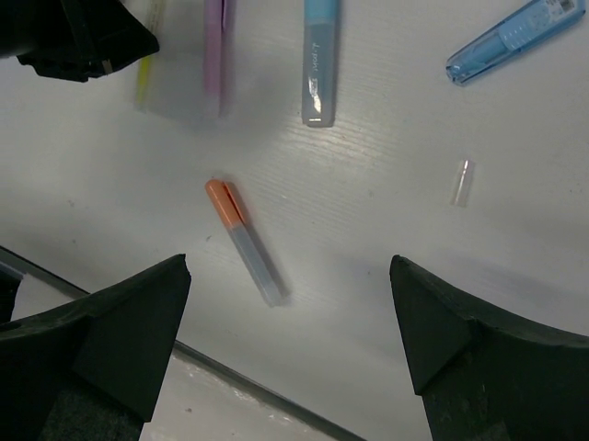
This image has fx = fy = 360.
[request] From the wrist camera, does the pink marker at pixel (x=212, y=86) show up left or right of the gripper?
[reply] Left, I think.
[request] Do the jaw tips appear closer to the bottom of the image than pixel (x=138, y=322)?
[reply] No.
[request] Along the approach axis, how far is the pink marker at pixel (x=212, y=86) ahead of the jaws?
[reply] That'd be 19.1 centimeters.
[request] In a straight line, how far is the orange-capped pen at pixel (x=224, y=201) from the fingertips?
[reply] It's 16.4 centimeters.
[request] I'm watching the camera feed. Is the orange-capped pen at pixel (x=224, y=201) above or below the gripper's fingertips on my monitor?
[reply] The orange-capped pen at pixel (x=224, y=201) appears above the gripper's fingertips in the image.
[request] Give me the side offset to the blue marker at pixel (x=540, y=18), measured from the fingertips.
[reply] Should be 15.4 centimeters to the right.
